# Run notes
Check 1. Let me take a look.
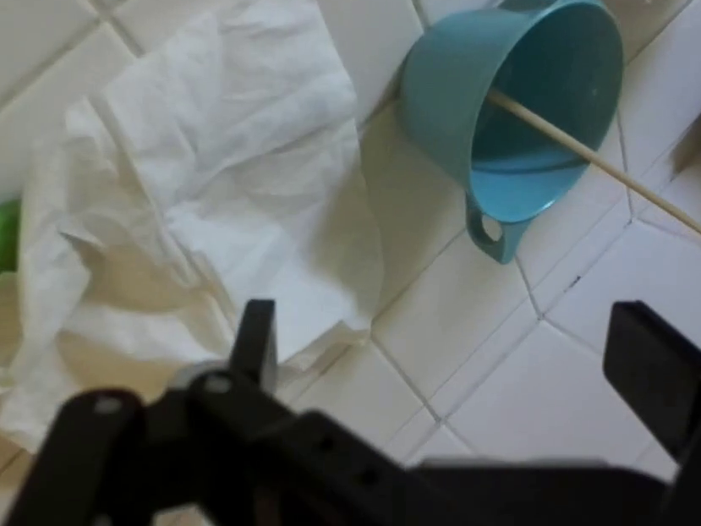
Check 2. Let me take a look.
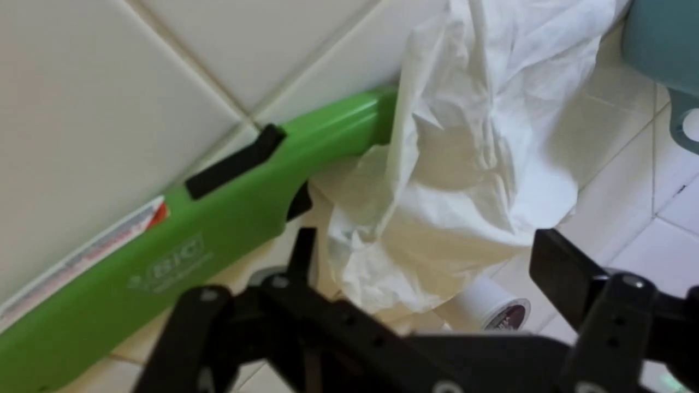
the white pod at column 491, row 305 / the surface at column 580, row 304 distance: 4.6 inches
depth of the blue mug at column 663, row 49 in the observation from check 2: 8.5 inches
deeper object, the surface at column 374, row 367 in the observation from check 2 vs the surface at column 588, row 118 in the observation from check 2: the surface at column 588, row 118 in the observation from check 2
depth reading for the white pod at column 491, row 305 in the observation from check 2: 9.5 inches
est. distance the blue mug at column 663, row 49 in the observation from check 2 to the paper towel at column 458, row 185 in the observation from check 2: 5.4 inches
